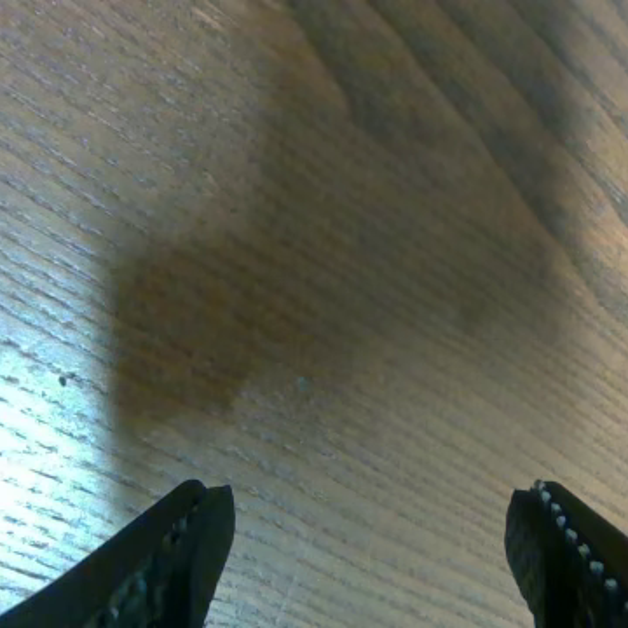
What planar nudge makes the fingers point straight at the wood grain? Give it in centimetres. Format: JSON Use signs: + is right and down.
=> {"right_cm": 0, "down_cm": -3}
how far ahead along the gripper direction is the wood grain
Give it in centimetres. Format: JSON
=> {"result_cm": 5}
